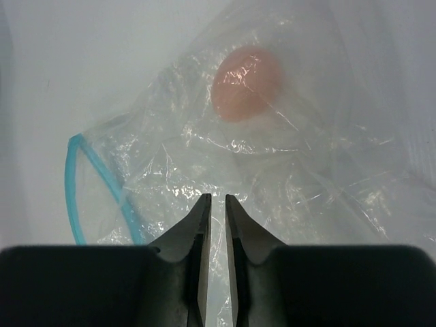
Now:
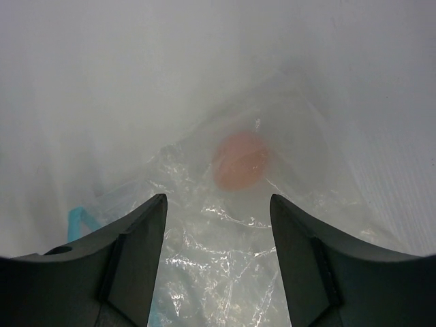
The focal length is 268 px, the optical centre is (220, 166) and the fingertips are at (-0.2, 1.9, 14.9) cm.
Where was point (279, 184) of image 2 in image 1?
[290, 116]
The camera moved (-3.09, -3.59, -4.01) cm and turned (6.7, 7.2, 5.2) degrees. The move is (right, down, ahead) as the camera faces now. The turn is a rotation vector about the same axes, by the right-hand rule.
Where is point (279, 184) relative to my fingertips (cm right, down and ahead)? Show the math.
In image 1: (290, 116)
Lens distortion: small
Without the rotation = (290, 116) rotated by (-6.7, -7.2, -5.2) degrees = (251, 144)
Shift in y = 144 − 184 = -40 px
Pixels from centre = 144 − 166 = -22 px
Depth = (focal length × move down − pixels from centre × move ahead) / shift = (268 × (-3.59) − (-22) × (-4.01)) / (-40) = (-962.12 − 88.22) / (-40) = -1050.34 / (-40) = 26.3 cm
Right of the camera = (x − centre x) × depth / focal length = (279 − 220) × 26.3 / 268 = 5.8 cm
Down from the camera = (y − centre y) × depth / focal length = (184 − 166) × 26.3 / 268 = 1.8 cm
Offset = (right, down, depth) − fingertips = (5.8, 1.8, 26.3) − (-0.2, 1.9, 14.9) = (6.0, -0.1, 11.4) cm
Between the fingers? no
